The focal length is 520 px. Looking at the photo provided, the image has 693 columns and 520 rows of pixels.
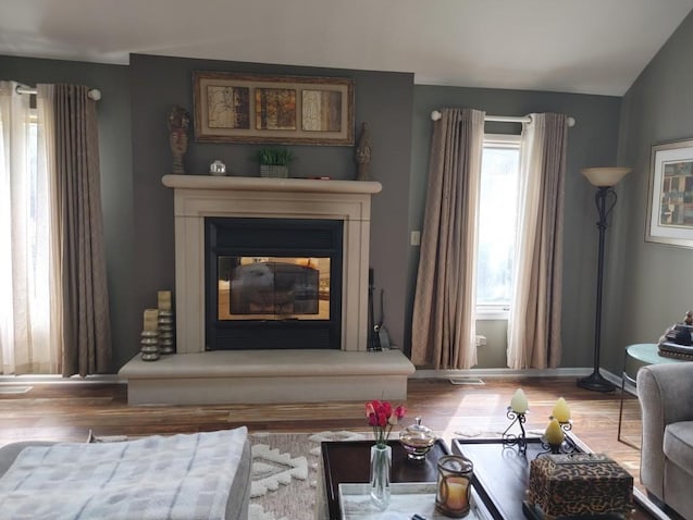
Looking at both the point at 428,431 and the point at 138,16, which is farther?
the point at 138,16

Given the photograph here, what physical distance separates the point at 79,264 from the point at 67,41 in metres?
1.54

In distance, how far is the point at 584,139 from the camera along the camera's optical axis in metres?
4.33

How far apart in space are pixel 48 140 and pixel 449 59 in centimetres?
295

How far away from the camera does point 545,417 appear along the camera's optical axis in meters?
3.61

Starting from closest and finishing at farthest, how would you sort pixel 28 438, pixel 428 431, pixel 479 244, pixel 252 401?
pixel 428 431 → pixel 28 438 → pixel 252 401 → pixel 479 244

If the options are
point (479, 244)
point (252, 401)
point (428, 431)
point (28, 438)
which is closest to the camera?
point (428, 431)

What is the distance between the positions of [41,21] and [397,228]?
2.79 metres

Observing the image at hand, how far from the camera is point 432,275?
4.12 m

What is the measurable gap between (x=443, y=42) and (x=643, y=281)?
93.5 inches

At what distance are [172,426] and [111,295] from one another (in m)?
1.31

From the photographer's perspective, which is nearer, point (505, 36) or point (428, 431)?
point (428, 431)

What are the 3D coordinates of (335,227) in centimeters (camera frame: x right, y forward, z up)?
(-8, 396, 24)

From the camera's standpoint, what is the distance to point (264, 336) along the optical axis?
3985 millimetres

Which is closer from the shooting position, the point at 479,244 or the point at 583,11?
the point at 583,11

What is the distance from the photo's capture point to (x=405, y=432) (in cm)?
213

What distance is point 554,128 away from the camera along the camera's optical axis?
13.6ft

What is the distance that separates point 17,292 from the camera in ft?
12.5

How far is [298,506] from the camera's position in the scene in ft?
8.04

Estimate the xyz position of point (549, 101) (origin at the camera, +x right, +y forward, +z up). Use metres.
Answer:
(1.67, 4.29, 1.30)

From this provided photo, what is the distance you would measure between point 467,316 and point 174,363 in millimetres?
2237

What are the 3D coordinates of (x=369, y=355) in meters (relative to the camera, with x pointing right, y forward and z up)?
(0.17, 3.90, -0.71)

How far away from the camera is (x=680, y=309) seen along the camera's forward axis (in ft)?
12.0
